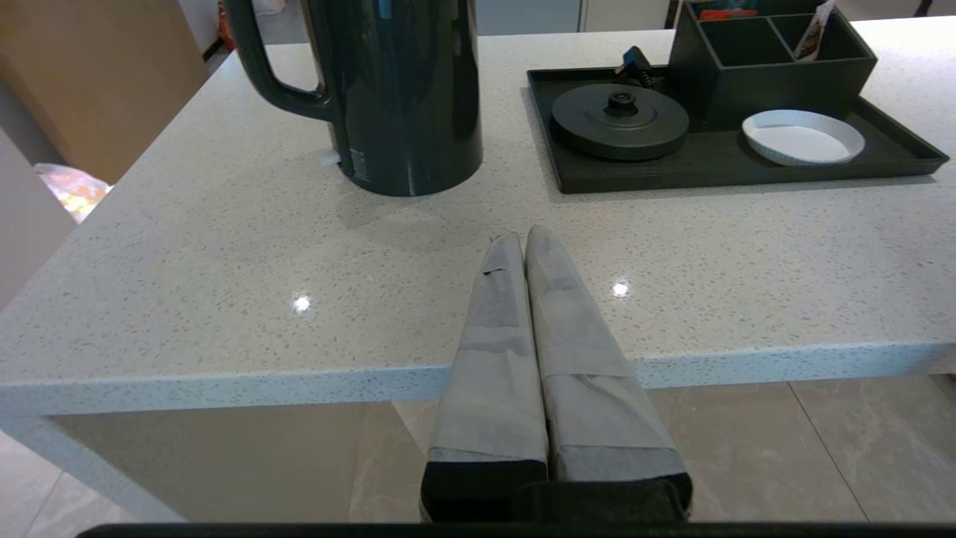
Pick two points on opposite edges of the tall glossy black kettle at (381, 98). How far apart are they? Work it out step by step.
Physical size ≈ 16.5 cm
Edge pixels: (265, 98), (478, 98)
Apparent size = 478 − 265 = 213 px
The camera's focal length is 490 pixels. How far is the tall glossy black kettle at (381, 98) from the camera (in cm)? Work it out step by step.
Distance = focal length × physical size / apparent size = 490 × 16.5 / 213 = 38.0 cm
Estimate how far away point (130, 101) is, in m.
1.729
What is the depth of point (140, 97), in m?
1.790
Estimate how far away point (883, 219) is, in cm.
40.8
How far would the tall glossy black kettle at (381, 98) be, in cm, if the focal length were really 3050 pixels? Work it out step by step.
Distance = focal length × physical size / apparent size = 3050 × 16.5 / 213 = 236.3 cm
